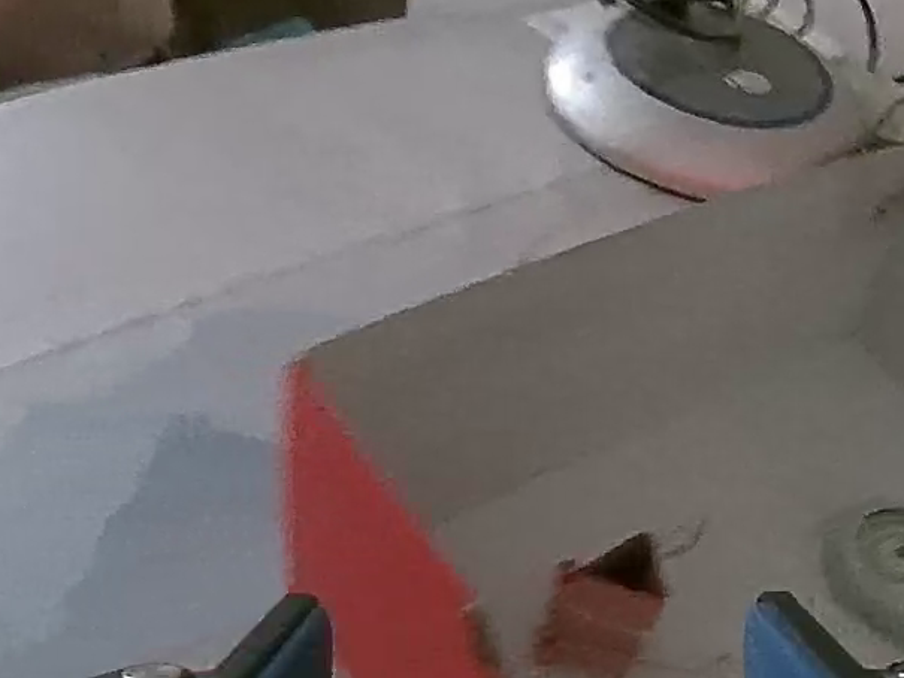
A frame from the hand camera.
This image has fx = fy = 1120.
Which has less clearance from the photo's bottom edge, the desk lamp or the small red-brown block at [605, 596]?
the small red-brown block
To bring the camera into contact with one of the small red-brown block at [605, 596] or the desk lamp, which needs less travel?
the small red-brown block
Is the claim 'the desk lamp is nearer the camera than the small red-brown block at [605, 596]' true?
no
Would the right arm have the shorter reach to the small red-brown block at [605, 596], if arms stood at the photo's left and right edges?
yes
